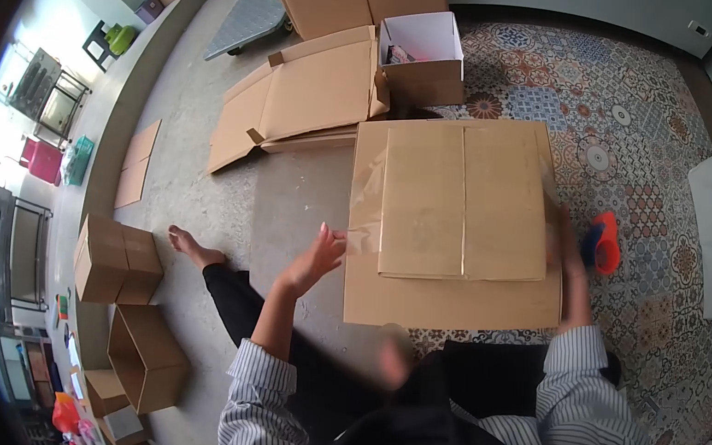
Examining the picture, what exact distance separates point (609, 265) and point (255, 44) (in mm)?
1473

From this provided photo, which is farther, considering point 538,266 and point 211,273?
point 211,273

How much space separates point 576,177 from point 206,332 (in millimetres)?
1184

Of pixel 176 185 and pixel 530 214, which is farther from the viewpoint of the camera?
pixel 176 185

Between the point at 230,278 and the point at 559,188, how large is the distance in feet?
2.86

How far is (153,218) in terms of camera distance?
3.341 ft

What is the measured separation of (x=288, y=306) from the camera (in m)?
0.39

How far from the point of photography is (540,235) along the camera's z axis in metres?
0.24

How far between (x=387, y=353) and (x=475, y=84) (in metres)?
0.72

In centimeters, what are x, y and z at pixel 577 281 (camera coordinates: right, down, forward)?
(30.9, 8.5, 30.5)

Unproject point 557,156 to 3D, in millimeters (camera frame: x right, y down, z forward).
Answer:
(492, -170, 559)

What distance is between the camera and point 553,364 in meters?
0.30

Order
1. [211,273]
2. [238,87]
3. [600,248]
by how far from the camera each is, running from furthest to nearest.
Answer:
[238,87]
[211,273]
[600,248]

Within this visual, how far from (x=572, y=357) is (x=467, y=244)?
0.26 metres

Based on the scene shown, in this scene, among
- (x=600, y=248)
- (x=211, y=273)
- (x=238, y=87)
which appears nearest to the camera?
(x=600, y=248)

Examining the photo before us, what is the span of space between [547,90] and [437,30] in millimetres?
353

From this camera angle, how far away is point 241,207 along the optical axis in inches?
33.14

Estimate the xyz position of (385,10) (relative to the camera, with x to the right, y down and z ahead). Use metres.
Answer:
(0.055, -0.607, 0.646)

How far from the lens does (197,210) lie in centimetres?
91.4

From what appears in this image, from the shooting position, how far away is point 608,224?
1.429 feet

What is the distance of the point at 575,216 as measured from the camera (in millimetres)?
515

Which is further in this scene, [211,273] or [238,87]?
[238,87]

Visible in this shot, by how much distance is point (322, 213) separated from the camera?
28.06 inches
